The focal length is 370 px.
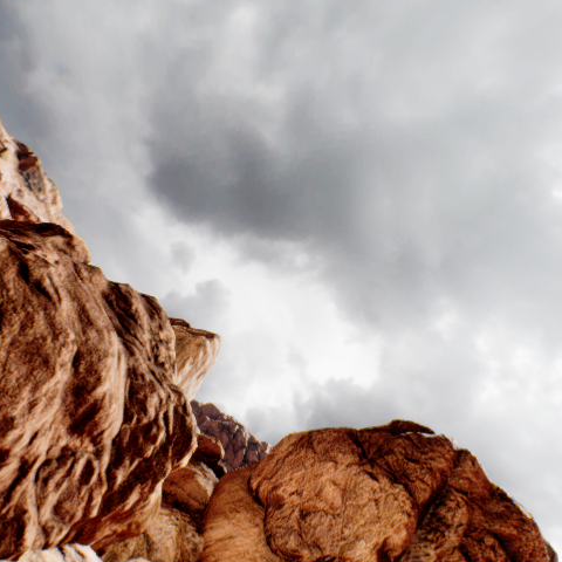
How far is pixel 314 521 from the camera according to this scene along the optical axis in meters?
28.9

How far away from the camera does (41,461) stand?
12.3 metres

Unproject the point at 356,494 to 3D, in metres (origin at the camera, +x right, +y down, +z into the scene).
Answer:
(5.54, 15.34, 28.31)

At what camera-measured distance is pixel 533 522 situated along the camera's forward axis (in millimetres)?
25278

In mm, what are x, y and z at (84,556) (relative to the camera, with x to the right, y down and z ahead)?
(-7088, 9930, 14639)

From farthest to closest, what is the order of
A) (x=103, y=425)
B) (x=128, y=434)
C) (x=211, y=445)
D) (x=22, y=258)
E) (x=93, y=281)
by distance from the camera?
(x=211, y=445), (x=93, y=281), (x=128, y=434), (x=103, y=425), (x=22, y=258)

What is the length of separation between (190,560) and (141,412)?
20629 millimetres

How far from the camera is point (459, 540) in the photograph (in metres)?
25.4

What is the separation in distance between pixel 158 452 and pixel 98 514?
3.09m

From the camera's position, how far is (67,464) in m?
13.6

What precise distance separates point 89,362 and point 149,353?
6036 mm

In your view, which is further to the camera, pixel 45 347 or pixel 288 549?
pixel 288 549

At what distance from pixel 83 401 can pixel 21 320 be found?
145 inches

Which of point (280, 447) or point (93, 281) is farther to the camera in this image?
point (280, 447)

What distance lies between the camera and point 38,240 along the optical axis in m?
17.6

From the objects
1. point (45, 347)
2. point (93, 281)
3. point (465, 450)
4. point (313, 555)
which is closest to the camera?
point (45, 347)

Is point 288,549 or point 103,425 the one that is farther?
point 288,549

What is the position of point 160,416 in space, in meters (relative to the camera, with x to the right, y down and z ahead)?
(-5.48, 6.13, 17.93)

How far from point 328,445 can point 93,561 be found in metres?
21.6

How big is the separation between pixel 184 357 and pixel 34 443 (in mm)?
24068

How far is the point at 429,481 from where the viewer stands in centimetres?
2737

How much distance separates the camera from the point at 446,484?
91.4 feet

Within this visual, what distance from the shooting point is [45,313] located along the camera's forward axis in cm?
1277
